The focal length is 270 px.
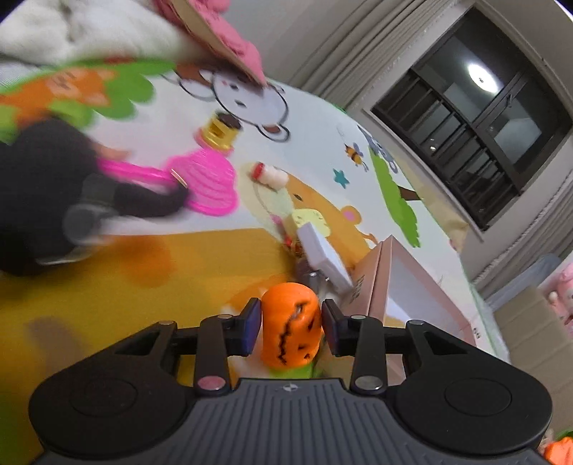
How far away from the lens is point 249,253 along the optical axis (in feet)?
0.75

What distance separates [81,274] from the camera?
4.51 inches

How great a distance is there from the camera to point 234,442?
0.04 metres

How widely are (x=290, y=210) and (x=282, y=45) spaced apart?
1402 mm

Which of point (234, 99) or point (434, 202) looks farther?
point (434, 202)

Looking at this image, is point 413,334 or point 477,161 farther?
point 477,161

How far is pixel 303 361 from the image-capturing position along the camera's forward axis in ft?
0.44

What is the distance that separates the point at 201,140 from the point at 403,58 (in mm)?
2030

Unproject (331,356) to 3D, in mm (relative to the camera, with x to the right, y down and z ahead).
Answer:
(31, 86, 186)

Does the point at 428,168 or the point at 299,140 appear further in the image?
the point at 428,168

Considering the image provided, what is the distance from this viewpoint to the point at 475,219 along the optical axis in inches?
71.21

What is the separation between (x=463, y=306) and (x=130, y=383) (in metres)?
0.72

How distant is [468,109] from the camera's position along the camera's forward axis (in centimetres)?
158.5

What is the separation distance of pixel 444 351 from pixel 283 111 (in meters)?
0.52

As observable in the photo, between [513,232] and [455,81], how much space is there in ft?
4.33

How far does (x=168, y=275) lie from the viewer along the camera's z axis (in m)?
0.16

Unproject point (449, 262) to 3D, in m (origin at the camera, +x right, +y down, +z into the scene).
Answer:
(0.447, 0.058, 0.657)

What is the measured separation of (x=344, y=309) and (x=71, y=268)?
8.76 inches

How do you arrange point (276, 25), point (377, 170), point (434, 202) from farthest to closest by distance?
point (276, 25), point (434, 202), point (377, 170)

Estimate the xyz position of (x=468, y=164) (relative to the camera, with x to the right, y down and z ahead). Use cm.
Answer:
(144.5, -62.8, 174.7)

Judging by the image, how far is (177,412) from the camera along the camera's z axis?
1.68 inches

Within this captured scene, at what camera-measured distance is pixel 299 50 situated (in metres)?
1.51

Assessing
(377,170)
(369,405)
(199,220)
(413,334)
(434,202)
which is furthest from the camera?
(434,202)
